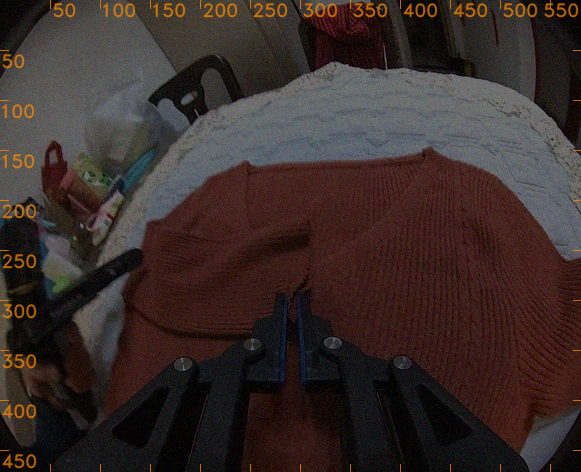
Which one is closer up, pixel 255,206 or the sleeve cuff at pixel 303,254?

The sleeve cuff at pixel 303,254.

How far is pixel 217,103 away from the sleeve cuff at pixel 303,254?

76.3 centimetres.

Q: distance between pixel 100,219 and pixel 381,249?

56.4 centimetres.

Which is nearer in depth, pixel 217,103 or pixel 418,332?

Pixel 418,332.

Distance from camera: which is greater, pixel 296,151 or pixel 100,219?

Pixel 100,219.

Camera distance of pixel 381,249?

12.6 centimetres.

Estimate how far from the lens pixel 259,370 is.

6.7 centimetres.

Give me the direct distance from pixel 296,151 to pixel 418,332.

20.0 centimetres.

